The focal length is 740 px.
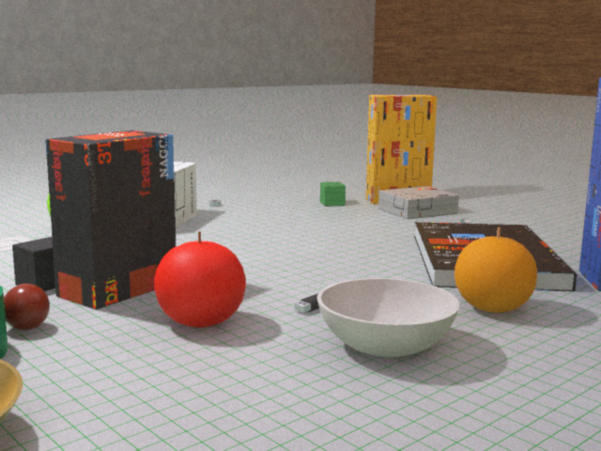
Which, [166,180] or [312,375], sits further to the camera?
[166,180]

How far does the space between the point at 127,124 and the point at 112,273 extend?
1.691m

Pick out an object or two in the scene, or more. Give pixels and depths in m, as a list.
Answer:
- ball (26, 306): 0.606 m
- plug (307, 303): 0.673 m
- box (400, 143): 1.138 m
- block (332, 194): 1.130 m

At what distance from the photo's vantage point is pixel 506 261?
2.132 ft

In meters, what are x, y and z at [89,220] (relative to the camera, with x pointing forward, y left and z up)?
(0.656, 0.188, 0.005)

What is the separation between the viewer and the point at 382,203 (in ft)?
3.635

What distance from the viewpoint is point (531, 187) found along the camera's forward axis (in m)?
1.320

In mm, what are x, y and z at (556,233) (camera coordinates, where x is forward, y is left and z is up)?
(986, -343, -11)

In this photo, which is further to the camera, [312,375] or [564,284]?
[564,284]

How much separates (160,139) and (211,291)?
18.3 cm

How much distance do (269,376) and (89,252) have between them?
22.5 centimetres

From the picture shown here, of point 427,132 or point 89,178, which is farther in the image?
point 427,132

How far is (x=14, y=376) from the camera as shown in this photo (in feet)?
1.537

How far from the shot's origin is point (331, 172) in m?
1.451

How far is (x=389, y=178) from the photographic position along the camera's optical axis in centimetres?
114.8

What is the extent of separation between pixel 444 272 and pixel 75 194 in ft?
1.212

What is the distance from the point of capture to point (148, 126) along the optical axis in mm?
2249

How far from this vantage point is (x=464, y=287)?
2.199 ft
